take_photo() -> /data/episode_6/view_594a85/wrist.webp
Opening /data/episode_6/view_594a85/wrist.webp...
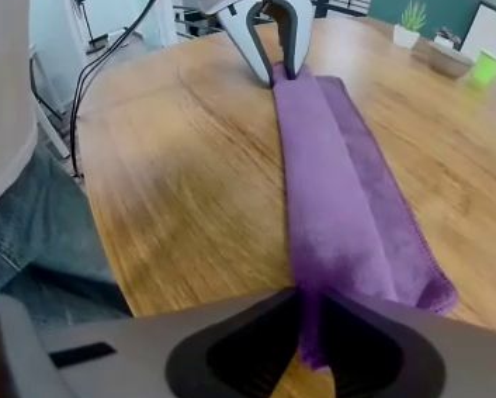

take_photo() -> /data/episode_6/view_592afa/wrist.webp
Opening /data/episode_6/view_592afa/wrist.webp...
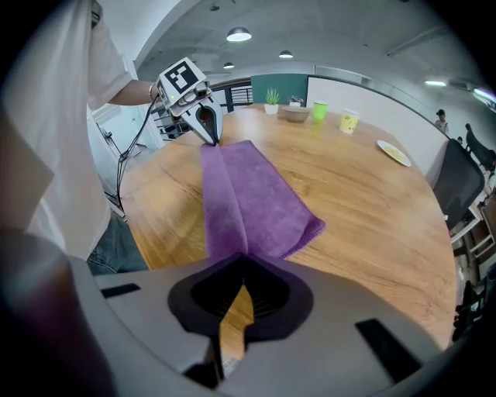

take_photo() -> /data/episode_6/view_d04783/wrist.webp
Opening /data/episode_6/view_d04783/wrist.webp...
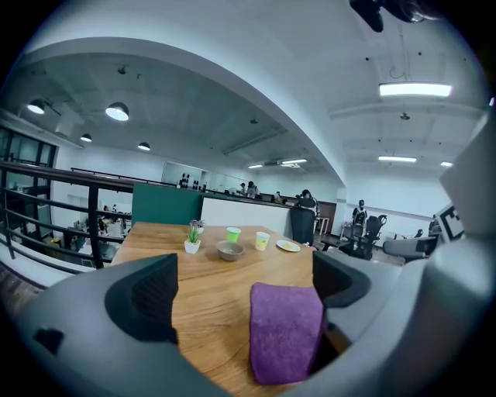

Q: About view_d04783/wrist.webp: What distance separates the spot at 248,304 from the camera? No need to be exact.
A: 9 inches
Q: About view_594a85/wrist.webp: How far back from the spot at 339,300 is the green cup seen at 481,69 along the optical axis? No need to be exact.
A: 6 inches
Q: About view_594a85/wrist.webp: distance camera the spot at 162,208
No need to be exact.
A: 6 inches
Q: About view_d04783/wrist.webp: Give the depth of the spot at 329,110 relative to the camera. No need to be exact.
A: 89 inches
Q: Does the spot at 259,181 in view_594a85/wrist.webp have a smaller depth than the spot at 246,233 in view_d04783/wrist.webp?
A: yes
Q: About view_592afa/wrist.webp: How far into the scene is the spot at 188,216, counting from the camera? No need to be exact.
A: 7 inches
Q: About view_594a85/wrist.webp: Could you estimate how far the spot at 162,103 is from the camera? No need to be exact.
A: 10 inches
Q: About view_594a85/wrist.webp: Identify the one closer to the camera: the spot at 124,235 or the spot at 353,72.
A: the spot at 124,235
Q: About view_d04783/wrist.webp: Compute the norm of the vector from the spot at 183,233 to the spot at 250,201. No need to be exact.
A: 24 inches
